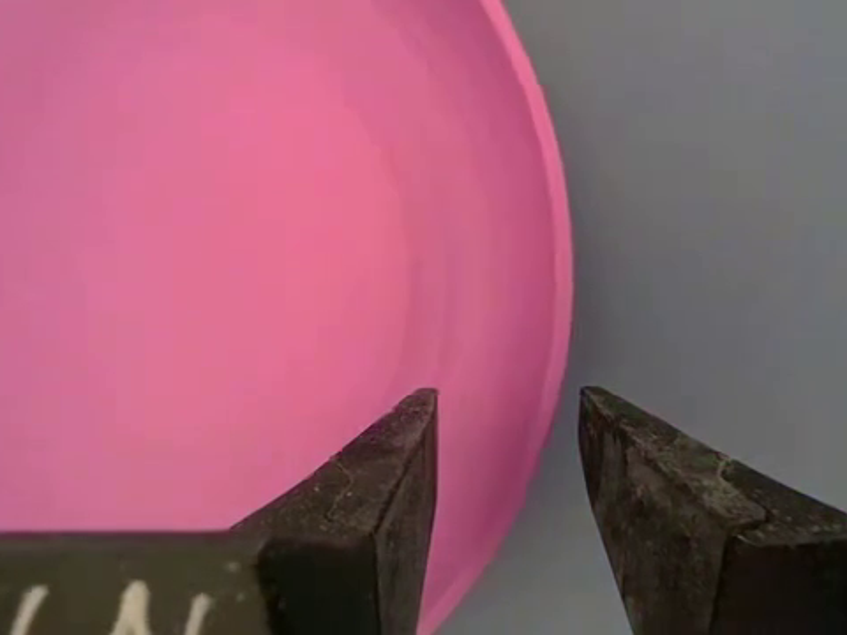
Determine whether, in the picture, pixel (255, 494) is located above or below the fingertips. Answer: Below.
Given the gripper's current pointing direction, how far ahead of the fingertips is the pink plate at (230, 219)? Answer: 5 cm.
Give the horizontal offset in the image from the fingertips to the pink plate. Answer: 7 cm left.
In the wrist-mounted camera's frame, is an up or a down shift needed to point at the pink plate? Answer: Up.
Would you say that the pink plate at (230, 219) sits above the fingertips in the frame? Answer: Yes.
